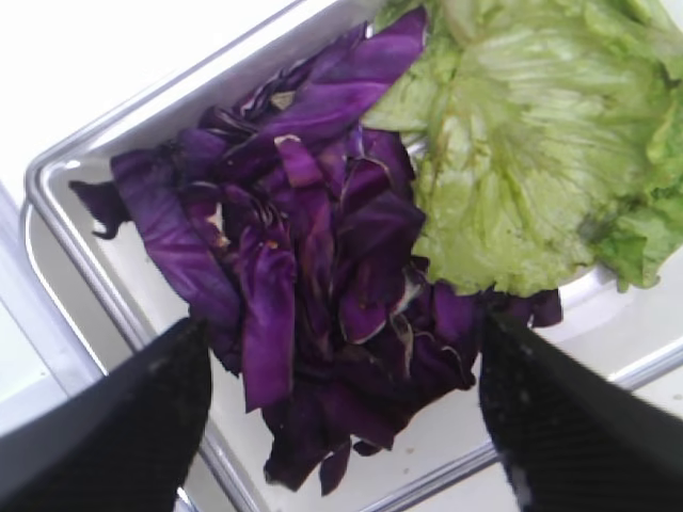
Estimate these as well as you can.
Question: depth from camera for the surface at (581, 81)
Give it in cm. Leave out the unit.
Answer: 15.8

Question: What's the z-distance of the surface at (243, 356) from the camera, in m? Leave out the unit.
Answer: 0.163

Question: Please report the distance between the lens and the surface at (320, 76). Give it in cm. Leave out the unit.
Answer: 15.9

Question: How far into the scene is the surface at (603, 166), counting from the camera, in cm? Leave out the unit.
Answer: 16.5

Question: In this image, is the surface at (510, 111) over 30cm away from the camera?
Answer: no

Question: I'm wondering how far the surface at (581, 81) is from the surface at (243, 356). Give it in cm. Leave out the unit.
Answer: 13.2

